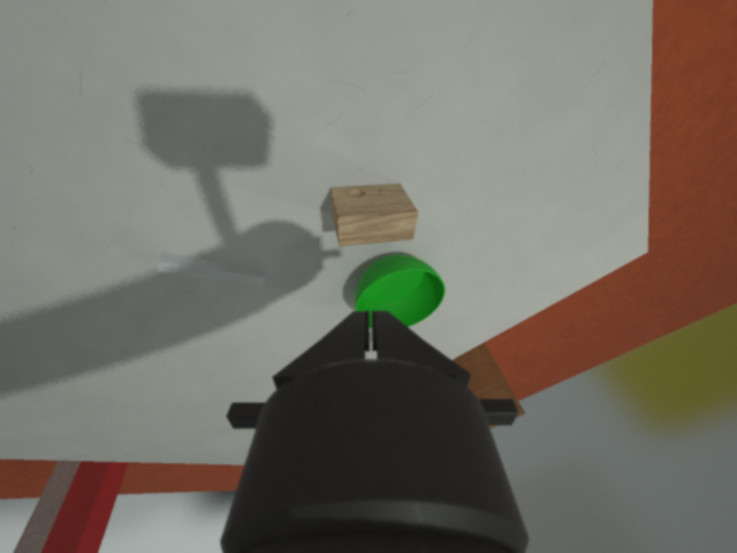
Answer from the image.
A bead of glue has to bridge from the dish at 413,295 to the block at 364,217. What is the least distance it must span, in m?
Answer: 0.039 meters
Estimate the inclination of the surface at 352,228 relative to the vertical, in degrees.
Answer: 90 deg
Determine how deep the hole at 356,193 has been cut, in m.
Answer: 0.003 meters
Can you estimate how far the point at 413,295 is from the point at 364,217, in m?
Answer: 0.160 meters
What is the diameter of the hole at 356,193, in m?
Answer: 0.014 meters
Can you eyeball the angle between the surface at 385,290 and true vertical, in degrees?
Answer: 90 deg
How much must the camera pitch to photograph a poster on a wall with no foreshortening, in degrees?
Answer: 44 deg
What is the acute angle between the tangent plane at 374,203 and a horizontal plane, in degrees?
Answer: 90 deg
